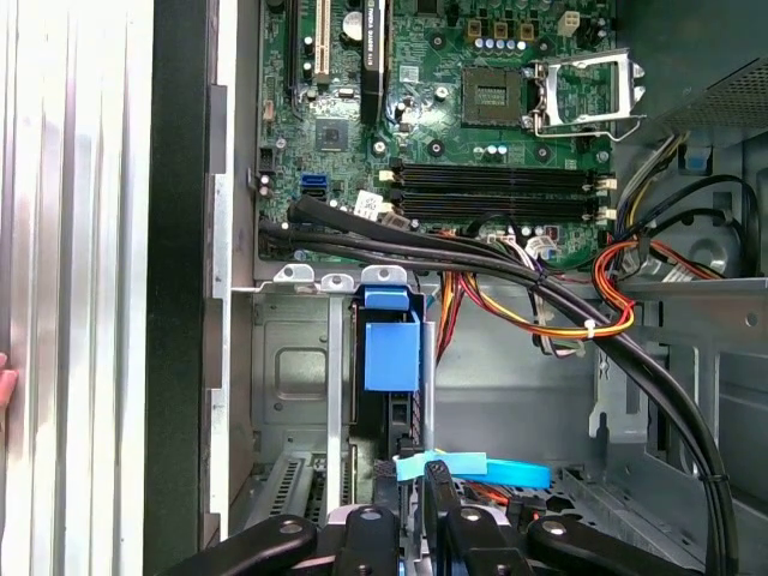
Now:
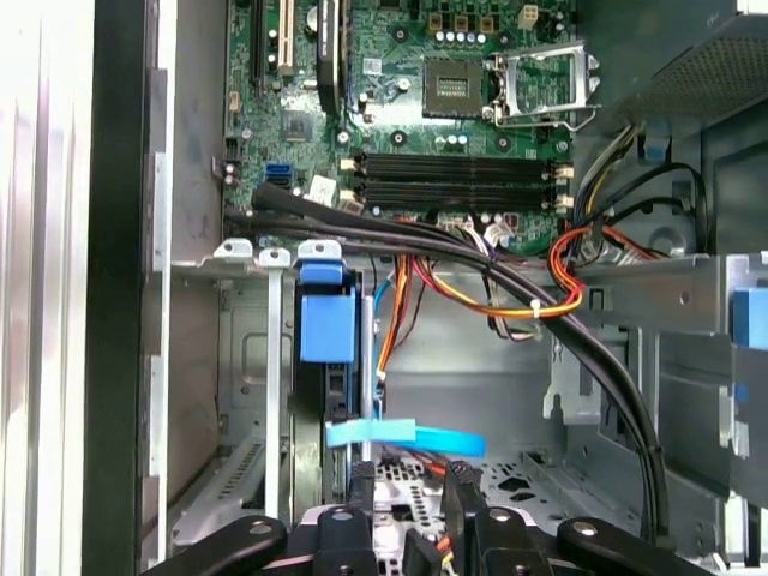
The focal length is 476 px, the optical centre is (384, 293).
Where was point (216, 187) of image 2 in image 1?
[250, 199]
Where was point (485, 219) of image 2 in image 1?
[526, 231]
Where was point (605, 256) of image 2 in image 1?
[644, 268]
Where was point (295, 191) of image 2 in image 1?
[332, 203]
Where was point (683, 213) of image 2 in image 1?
[724, 224]
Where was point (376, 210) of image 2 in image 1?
[414, 223]
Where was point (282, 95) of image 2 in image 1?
[317, 103]
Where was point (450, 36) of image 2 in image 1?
[489, 43]
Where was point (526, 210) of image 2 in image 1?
[566, 222]
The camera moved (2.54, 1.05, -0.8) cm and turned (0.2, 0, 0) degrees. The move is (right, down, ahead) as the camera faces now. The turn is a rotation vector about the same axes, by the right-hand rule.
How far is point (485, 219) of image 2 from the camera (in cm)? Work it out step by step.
In image 1: (526, 231)
Lens distortion: small
Without the rotation = (526, 231) rotated by (-0.2, 0, 0) degrees = (526, 233)
Disparity in x = 526 − 485 = 41 px
Pixels from centre = 526 − 384 = 142 px
Depth = (focal length × move right − pixels from centre × move ahead) / disparity = (476 × 2.54 − 142 × (-0.8)) / 41 = (1209.04 − (-113.6)) / 41 = 1322.64 / 41 = 32.3 cm
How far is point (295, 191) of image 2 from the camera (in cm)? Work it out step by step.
In image 1: (332, 203)
Lens distortion: small
Without the rotation = (332, 203) rotated by (-0.2, 0, 0) degrees = (332, 205)
Disparity in x = 332 − 295 = 37 px
Pixels from centre = 332 − 384 = -52 px
Depth = (focal length × move right − pixels from centre × move ahead) / disparity = (476 × 2.54 − (-52) × (-0.8)) / 37 = (1209.04 − 41.6) / 37 = 1167.44 / 37 = 31.6 cm
